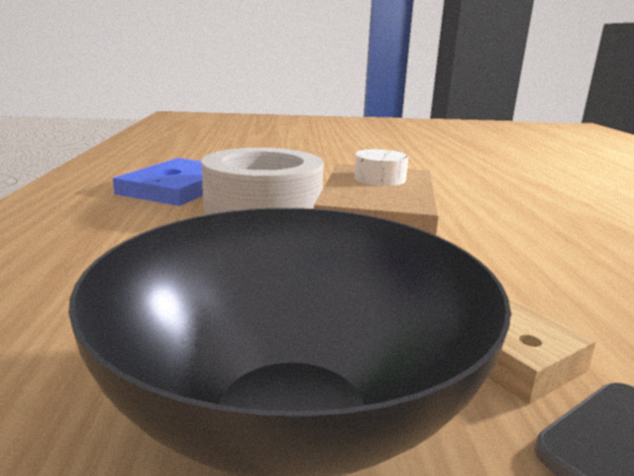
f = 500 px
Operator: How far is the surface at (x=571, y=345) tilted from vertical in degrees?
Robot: 89
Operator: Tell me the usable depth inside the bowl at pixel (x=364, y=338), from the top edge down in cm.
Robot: 6.6
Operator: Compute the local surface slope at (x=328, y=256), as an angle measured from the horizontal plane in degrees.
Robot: 63
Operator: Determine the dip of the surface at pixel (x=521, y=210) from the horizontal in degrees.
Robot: 0
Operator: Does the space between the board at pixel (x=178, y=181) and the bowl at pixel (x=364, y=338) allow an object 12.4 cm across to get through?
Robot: yes
